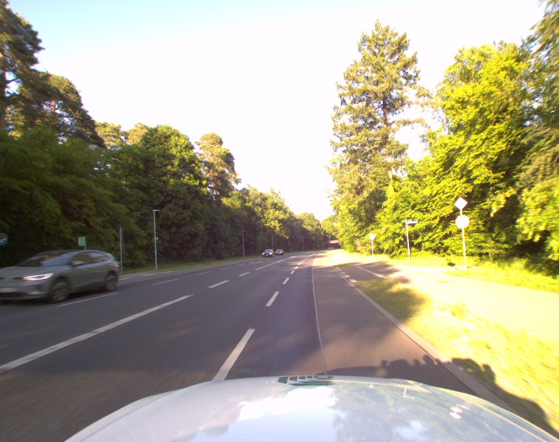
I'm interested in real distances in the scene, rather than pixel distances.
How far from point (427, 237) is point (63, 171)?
29889 millimetres

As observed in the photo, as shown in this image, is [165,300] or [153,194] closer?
[165,300]

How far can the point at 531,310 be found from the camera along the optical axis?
710 cm

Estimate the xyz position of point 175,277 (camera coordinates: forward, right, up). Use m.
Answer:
(19.38, -5.83, -3.20)

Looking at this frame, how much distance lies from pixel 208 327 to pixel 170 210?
3329 centimetres

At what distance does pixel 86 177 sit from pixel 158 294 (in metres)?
21.4

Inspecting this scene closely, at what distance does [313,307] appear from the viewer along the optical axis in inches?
335

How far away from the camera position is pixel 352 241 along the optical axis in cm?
6516

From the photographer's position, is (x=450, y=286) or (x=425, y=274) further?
(x=425, y=274)

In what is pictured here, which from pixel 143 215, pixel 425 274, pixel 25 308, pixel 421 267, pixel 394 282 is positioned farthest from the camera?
pixel 143 215

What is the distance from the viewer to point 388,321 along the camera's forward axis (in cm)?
689

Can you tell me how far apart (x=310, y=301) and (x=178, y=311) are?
3540 millimetres

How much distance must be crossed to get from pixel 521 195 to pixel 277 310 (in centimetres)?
1039

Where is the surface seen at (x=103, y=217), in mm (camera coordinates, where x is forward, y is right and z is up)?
(27824, -13752, 189)

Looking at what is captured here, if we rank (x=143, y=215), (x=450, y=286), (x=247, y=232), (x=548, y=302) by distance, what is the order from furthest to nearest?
1. (x=247, y=232)
2. (x=143, y=215)
3. (x=450, y=286)
4. (x=548, y=302)

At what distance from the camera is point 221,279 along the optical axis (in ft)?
57.8

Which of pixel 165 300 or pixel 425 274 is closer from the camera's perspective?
pixel 165 300

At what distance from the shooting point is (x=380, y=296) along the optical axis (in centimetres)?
1016

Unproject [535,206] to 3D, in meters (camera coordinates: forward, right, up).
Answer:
(11.57, 9.08, 0.49)

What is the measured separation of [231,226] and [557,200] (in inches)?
2347

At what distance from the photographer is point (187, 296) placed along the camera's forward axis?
11.4m

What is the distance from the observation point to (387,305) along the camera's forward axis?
337 inches

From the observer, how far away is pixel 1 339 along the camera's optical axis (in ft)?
20.6
